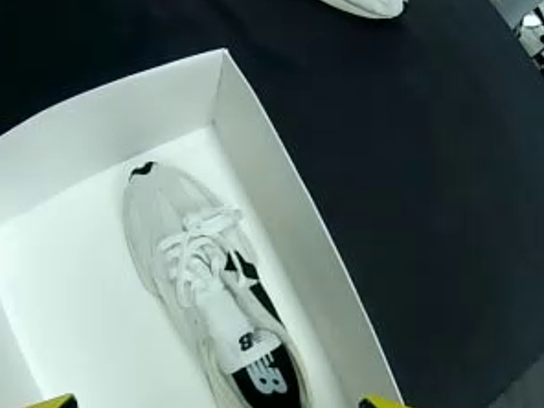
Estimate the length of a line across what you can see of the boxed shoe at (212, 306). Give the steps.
Actual size ≈ 8.5 cm
Opposite edges: (173, 323), (263, 286)
Apparent size = √((263 − 173)² + (323 − 286)²) = 97 px
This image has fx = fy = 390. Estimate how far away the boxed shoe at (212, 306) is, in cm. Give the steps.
Depth = focal length × actual size / apparent size = 390 × 8.5 / 97 = 34.2 cm
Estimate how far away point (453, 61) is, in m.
0.480
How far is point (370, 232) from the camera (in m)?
0.428
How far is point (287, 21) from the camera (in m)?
0.457
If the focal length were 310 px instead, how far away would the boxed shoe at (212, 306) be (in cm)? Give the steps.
Depth = focal length × actual size / apparent size = 310 × 8.5 / 97 = 27.2 cm
